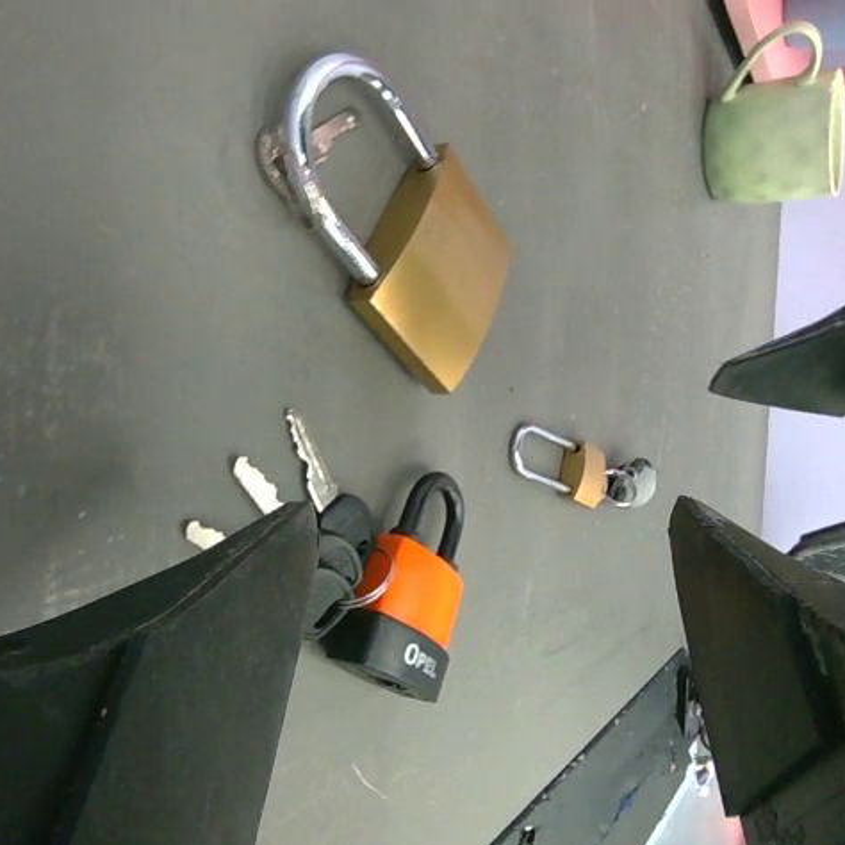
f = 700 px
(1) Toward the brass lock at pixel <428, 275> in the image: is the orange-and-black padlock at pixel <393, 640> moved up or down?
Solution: Up.
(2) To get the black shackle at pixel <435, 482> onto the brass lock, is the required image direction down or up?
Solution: Up.
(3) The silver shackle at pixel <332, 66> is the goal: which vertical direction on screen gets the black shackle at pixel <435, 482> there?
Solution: Up.
